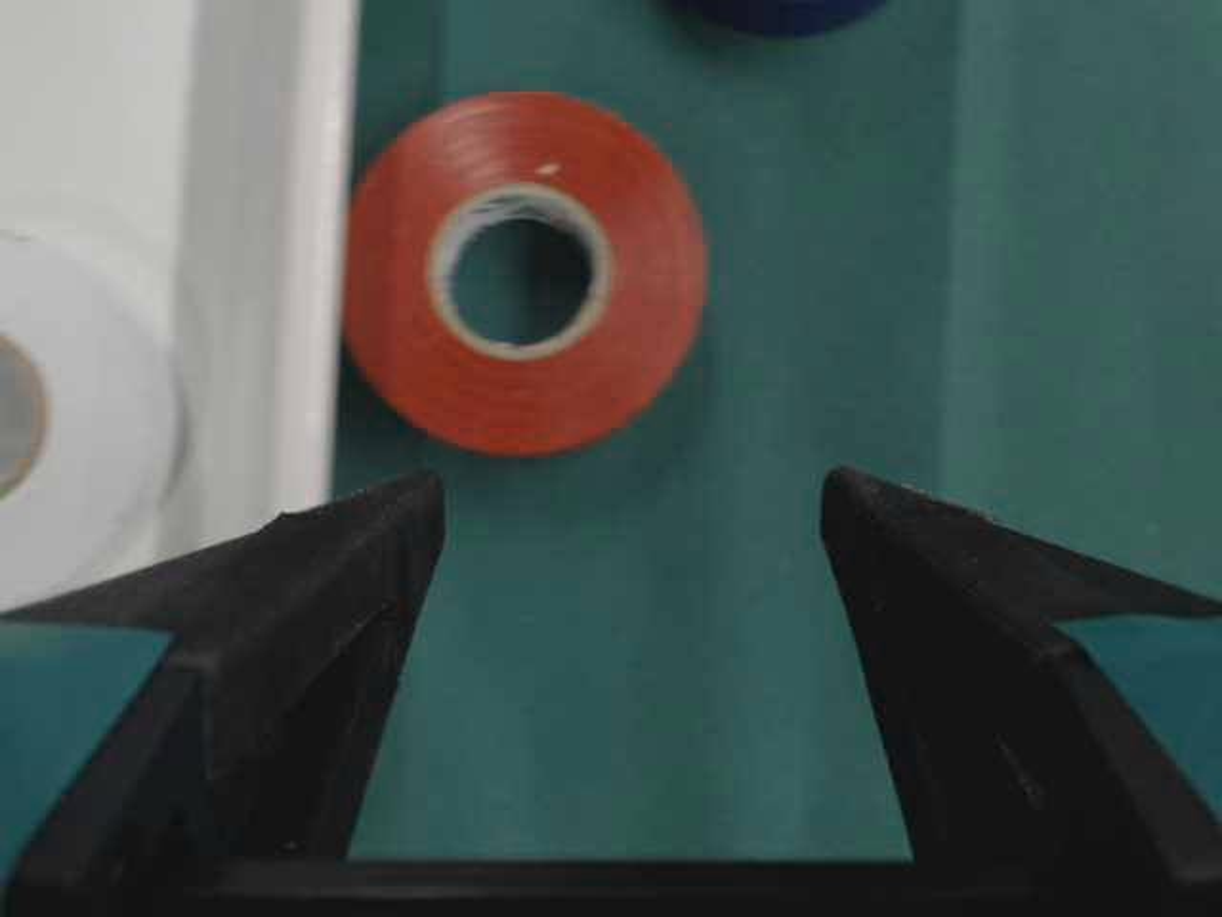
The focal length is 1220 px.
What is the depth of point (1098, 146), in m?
0.273
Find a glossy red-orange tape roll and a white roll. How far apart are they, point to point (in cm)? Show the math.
Glossy red-orange tape roll: pixel (499, 157), depth ~ 24.7 cm
White roll: pixel (86, 381), depth ~ 23.6 cm
Offset in the image plane ~ 9.2 cm
Depth offset = 24.7 - 23.6 = 1.1 cm
Straight-line distance = sqrt(offset in the image plane**2 + depth offset**2) = sqrt(9.2**2 + 1.1**2) = 9.3 cm
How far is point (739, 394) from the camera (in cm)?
26.4
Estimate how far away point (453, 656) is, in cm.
25.6
